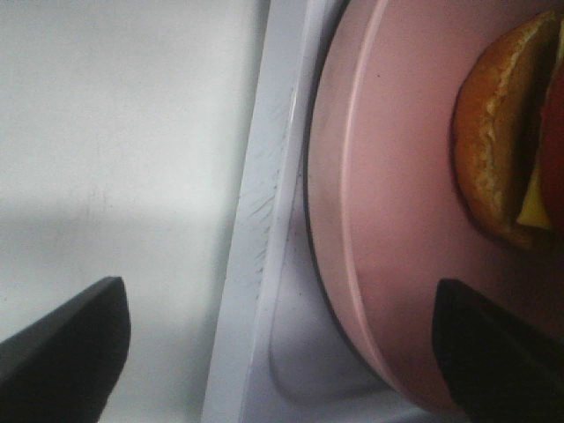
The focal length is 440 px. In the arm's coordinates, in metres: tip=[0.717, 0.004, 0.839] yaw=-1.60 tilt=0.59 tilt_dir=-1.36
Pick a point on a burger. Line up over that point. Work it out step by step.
Burger: at (502, 150)
Where the gripper would land: (169, 227)
Gap right in the image ≈ 0.115 m
Gap up in the image ≈ 0.035 m
Image right, in the arm's axes = (cos(yaw), sin(yaw)) = (cos(-1.60), sin(-1.60)) = (-0.029, -1.000)
Image up, in the arm's axes = (-sin(yaw), cos(yaw)) = (1.000, -0.029)
Move = gap right × image right + gap up × image up = 0.115 × (-0.029, -1.000) + 0.035 × (1.000, -0.029) = (0.032, -0.116) m
New position = tip + move = (0.717, 0.004) + (0.032, -0.116) = (0.749, -0.112) m
Length of the move = √(0.032² + (-0.116)²) = 0.120 m
Already lined up (within 0.02 m)? 0.120 ≥ 0.02, so no
